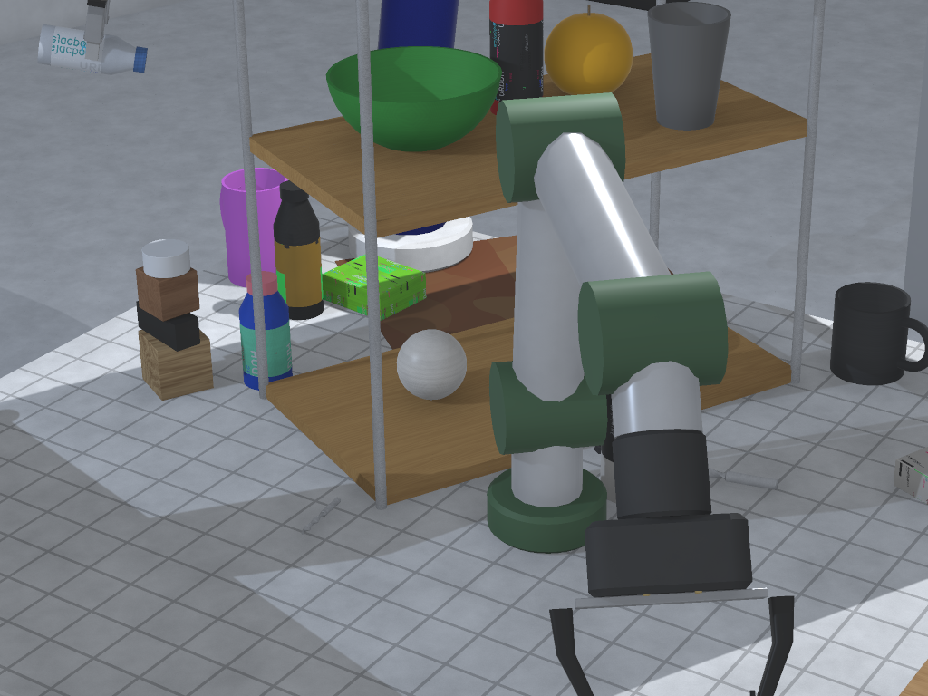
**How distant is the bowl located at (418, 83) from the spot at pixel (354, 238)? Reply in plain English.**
~39 centimeters

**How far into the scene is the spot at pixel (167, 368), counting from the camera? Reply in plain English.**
I'd estimate 193 centimeters.

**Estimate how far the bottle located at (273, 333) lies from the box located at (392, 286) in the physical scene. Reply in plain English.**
They're about 20 centimeters apart.

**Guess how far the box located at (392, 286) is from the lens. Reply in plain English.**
209 centimeters or so.

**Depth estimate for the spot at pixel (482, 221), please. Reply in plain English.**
That's 399 centimeters.

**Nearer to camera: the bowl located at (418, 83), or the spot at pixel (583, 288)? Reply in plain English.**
That would be the spot at pixel (583, 288).

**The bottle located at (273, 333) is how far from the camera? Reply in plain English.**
The bottle located at (273, 333) sits about 193 centimeters away.

